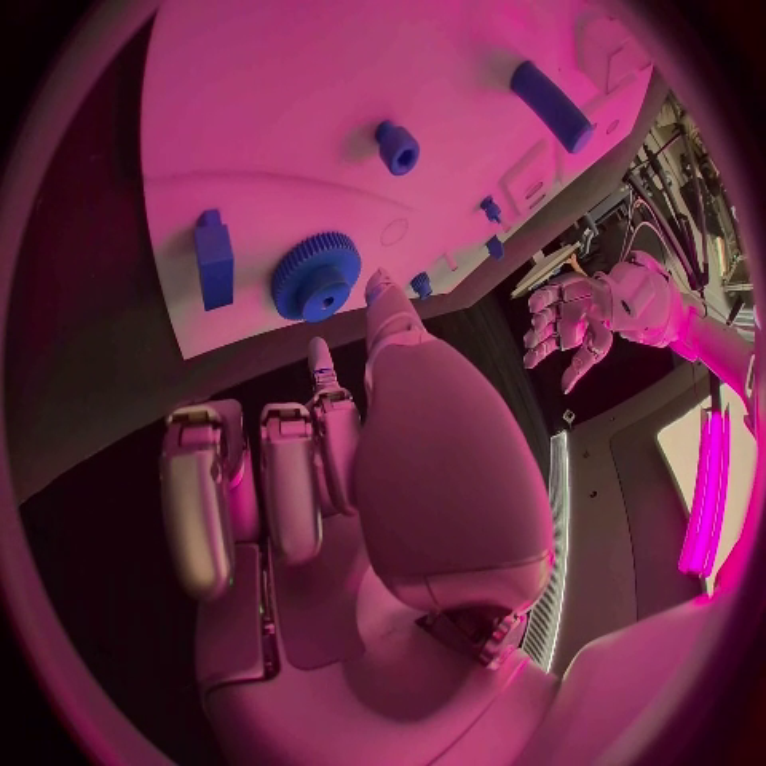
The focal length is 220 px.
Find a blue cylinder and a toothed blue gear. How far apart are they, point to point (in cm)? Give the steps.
Blue cylinder: at (399, 152), depth ≈ 5.8 cm
Toothed blue gear: at (319, 272), depth ≈ 11.7 cm
Difference in the image plane ≈ 4.3 cm
Depth difference = 11.7 − 5.8 = 5.9 cm
Straight-line distance = √(difference in the image plane² + depth difference²) = √(4.3² + 5.9²) = 7.3 cm
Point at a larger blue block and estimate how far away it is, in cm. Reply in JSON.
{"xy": [211, 238], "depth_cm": 5.6}
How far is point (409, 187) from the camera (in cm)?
10.6
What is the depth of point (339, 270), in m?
0.125
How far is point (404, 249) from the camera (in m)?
0.172
